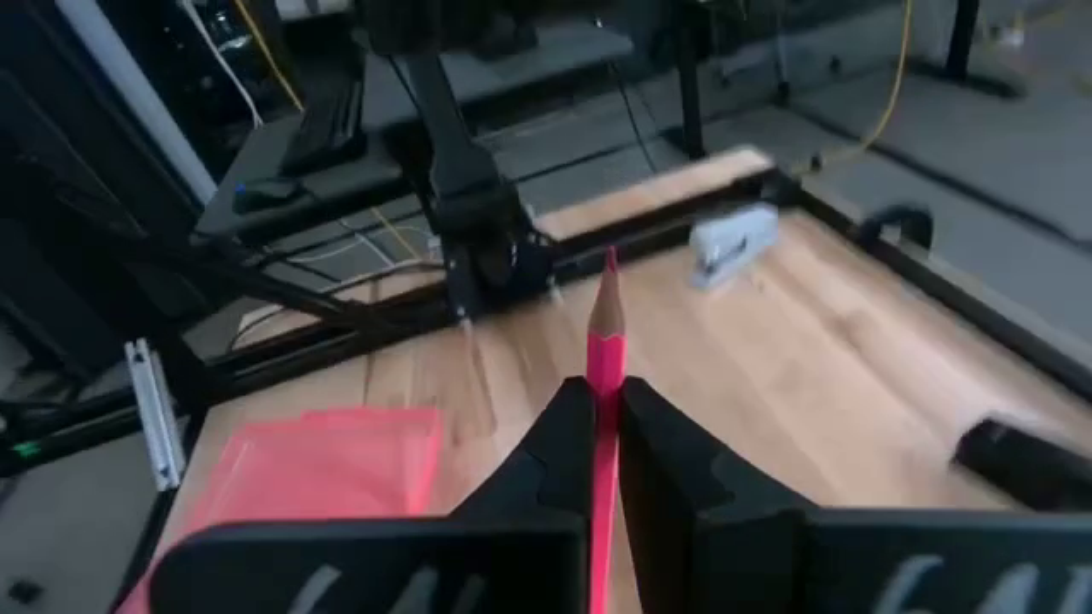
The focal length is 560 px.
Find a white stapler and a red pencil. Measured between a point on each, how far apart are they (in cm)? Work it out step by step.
White stapler: at (729, 239), depth: about 59.4 cm
Red pencil: at (608, 323), depth: about 9.7 cm
Difference across the image: about 19.3 cm
Depth difference = 59.4 - 9.7 = 49.7 cm
Total distance = sqrt(difference across the image^2 + depth difference^2) = sqrt(19.3^2 + 49.7^2) = 53.3 cm
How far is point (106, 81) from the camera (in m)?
2.602
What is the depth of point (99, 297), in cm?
52.5
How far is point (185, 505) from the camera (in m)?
0.511
